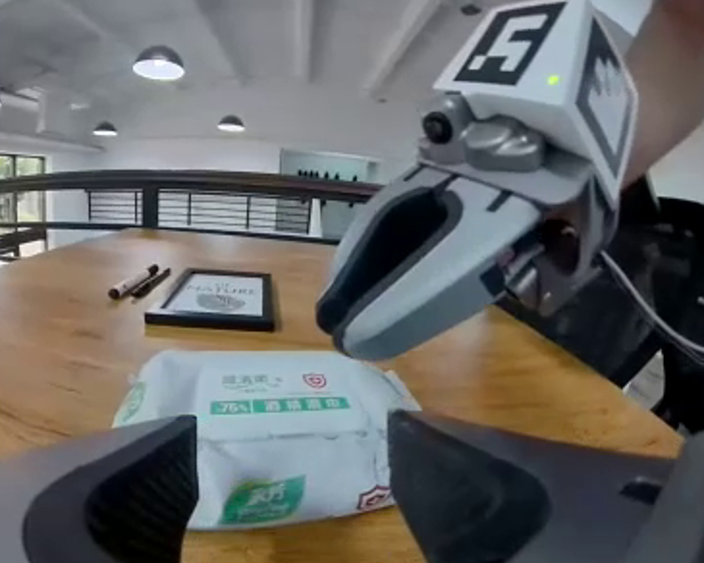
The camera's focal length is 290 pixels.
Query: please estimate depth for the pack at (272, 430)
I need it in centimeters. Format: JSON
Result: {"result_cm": 13.9}
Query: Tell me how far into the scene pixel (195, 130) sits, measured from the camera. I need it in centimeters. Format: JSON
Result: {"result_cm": 539.0}
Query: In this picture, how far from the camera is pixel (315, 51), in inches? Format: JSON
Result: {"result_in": 171.0}
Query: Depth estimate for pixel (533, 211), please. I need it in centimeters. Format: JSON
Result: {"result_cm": 11.1}
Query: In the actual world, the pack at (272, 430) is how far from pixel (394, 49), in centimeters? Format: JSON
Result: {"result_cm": 549.2}
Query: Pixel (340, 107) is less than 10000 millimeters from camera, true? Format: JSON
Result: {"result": true}
